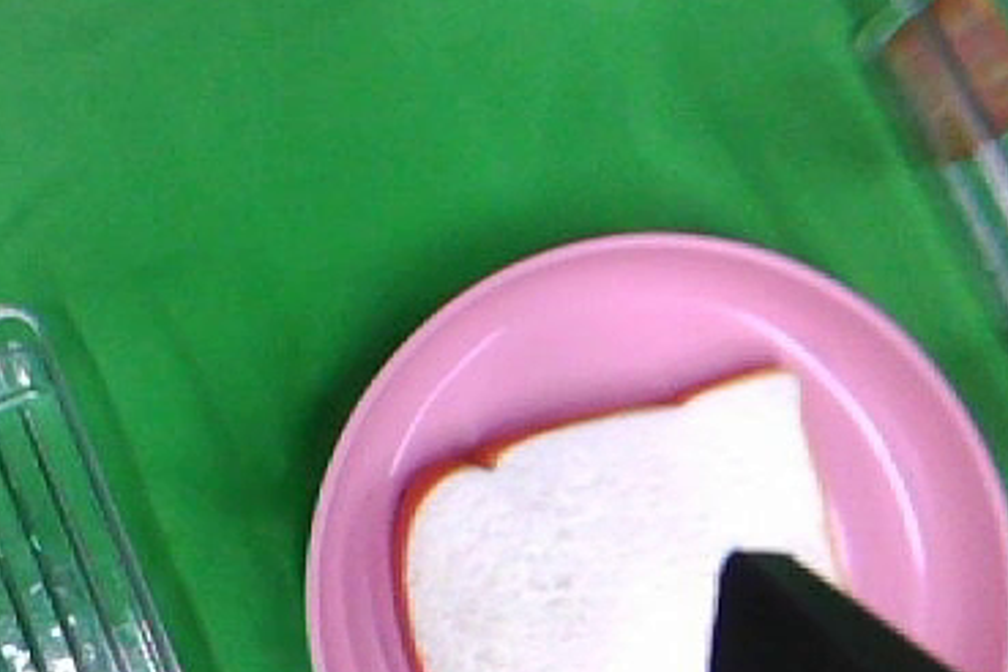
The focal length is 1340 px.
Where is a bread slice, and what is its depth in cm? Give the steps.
Location: (561, 550)
Edges: (412, 651), (826, 538)
Apparent size = √((826 − 412)² + (651 − 538)²) = 429 px
Real size ≈ 13.1 cm
Depth = focal length × real size / apparent size = 1340 × 13.1 / 429 = 40.9 cm
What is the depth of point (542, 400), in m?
0.425
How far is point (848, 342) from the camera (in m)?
0.418
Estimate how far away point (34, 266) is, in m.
0.428
